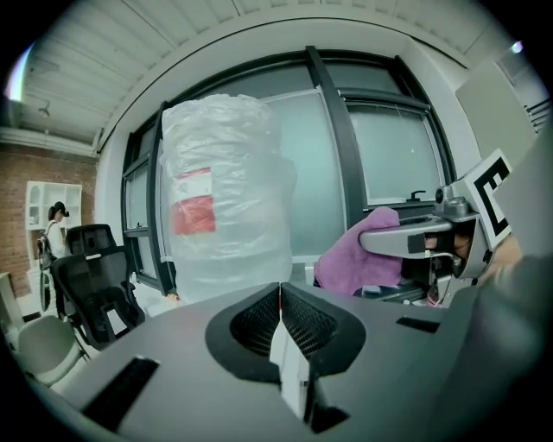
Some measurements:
From the viewpoint of this photo, the surface at (289, 121) is 77.1 cm away.
Relative to the camera, the surface at (226, 304) sits at a depth of 7.1 cm.
The surface at (371, 319) has a depth from the camera of 4.7 cm.
